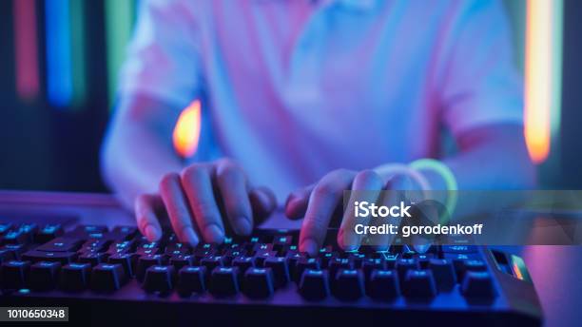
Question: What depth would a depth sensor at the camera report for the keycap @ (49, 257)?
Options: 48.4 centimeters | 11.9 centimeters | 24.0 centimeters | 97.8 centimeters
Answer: 48.4 centimeters

